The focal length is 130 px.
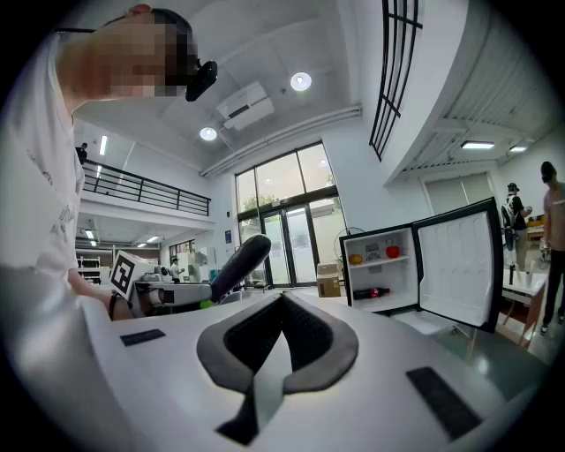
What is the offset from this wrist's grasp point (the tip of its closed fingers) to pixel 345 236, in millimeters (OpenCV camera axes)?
(341, -1, 571)

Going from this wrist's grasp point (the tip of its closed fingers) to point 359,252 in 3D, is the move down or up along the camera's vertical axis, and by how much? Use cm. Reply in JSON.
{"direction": "down", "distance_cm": 11.8}

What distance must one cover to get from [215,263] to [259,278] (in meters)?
1.81

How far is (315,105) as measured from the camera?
3235 millimetres

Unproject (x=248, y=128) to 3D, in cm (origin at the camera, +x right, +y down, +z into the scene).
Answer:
(-116.2, -327.4, 378.4)

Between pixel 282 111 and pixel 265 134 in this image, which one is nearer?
pixel 282 111

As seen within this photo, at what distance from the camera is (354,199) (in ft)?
10.23

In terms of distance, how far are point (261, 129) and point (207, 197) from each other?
324.2cm

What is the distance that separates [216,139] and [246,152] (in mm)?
1233

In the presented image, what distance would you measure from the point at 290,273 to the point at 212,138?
191.88 inches

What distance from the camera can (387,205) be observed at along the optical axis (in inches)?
107.74

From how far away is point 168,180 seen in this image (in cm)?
330.4

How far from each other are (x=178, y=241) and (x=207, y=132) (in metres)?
4.61

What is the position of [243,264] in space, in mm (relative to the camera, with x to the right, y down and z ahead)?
(-58, 55, 183)

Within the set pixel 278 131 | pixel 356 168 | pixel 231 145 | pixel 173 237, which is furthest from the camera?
pixel 173 237

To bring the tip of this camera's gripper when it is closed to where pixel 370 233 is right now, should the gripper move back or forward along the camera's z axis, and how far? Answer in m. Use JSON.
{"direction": "forward", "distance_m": 0.519}

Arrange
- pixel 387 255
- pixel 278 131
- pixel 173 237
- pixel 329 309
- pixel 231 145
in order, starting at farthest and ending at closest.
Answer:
pixel 173 237 → pixel 231 145 → pixel 278 131 → pixel 387 255 → pixel 329 309

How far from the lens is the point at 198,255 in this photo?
4.39 m

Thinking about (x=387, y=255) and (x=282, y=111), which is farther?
(x=282, y=111)

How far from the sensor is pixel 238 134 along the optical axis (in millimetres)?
3944

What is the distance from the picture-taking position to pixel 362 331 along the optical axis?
4.8cm

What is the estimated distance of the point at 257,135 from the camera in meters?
3.96

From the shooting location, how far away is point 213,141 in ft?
13.01

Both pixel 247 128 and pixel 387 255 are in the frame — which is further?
pixel 247 128

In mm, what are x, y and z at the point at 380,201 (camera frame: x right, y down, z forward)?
(2372, -609, 2828)

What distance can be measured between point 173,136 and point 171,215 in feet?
8.72

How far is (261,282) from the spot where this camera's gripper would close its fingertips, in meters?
4.11
